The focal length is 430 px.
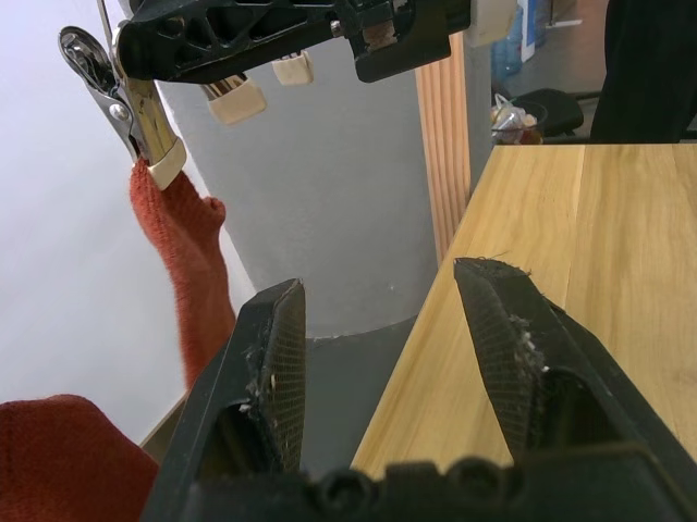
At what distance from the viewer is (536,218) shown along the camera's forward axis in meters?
0.38

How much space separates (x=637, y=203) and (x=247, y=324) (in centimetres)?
40.0

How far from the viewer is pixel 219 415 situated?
6.2cm

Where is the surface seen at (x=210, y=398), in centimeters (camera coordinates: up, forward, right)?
(-2.1, 6.5, -2.2)

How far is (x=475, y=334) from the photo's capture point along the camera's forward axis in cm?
9.4

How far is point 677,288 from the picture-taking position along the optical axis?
0.963 ft

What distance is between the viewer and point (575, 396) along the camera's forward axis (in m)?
0.06

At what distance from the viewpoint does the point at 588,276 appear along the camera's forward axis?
315mm

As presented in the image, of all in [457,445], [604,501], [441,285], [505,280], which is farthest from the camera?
[441,285]

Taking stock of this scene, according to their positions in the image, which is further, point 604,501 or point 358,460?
point 358,460

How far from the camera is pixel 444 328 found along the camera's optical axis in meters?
0.31

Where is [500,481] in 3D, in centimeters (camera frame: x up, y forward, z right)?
(-2.9, 5.5, 1.9)

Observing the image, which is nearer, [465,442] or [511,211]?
[465,442]

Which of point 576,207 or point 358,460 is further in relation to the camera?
point 576,207

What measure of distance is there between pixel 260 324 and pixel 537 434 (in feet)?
0.16

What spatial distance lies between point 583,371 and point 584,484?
0.02 m

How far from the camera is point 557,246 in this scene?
34.6 centimetres

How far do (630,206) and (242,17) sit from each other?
1.214 feet

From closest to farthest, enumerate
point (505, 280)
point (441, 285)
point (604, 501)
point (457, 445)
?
point (604, 501), point (505, 280), point (457, 445), point (441, 285)

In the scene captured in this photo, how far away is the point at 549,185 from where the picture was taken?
416mm

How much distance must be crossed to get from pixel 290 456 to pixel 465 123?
392mm

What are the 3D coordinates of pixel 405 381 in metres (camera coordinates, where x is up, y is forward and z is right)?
(-0.080, 0.284, 0.034)

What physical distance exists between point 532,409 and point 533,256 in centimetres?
29.9
